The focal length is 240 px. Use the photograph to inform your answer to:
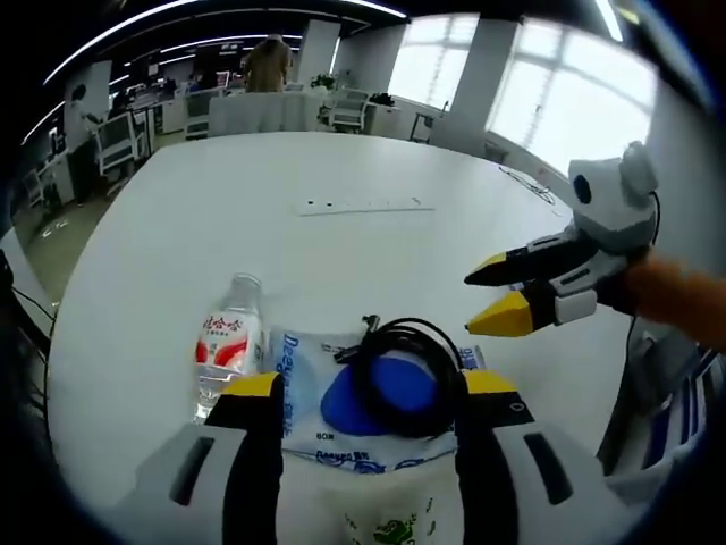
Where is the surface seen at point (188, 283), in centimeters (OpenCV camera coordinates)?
(-21.6, 1.6, 22.6)

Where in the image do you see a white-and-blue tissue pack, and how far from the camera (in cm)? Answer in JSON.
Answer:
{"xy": [297, 375], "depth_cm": 18.1}

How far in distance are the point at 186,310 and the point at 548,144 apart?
9.127 ft

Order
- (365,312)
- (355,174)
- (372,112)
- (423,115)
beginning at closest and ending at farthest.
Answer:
(365,312) → (355,174) → (423,115) → (372,112)

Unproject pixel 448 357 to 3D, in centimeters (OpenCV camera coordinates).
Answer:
(7.9, 8.7, 21.9)

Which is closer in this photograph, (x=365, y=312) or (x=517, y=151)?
(x=365, y=312)

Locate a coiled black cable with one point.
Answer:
[422,332]

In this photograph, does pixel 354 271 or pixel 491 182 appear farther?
pixel 491 182

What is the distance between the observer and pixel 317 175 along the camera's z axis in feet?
1.614

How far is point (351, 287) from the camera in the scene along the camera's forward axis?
0.927ft

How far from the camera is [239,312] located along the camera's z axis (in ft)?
0.541

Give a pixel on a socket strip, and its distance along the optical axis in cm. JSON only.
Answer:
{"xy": [365, 206], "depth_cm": 43.4}

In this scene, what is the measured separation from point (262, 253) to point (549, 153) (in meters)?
2.636

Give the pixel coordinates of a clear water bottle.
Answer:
(227,346)

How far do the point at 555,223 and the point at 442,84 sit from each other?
3069 millimetres

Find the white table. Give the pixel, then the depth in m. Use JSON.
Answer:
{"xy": [284, 170], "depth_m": 0.483}

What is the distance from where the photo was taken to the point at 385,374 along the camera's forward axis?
0.202m

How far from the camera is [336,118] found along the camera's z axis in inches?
105.83

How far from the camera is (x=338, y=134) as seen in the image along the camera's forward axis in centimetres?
82.3

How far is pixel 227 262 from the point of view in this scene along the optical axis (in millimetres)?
263

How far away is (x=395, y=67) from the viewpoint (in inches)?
126.51

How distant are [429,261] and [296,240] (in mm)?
197
